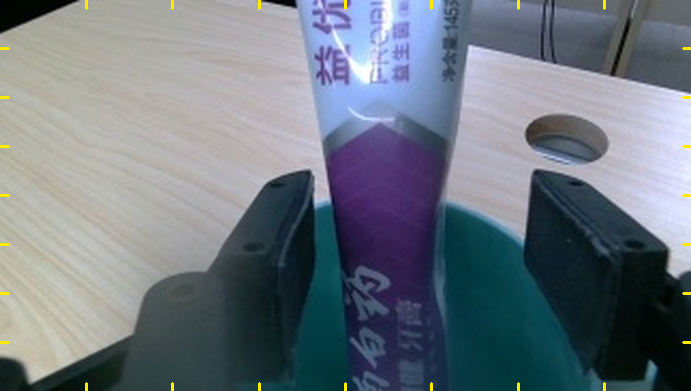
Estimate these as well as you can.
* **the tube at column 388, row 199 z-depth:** 7.7 cm
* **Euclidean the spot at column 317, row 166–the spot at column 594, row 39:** 122.4 cm
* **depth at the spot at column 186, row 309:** 6.5 cm
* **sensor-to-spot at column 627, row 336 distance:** 7.0 cm
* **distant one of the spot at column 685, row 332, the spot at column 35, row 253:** The spot at column 35, row 253
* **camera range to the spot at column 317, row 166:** 29.4 cm
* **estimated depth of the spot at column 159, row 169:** 31.1 cm
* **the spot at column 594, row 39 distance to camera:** 121.1 cm
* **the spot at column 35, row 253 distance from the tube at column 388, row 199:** 26.8 cm
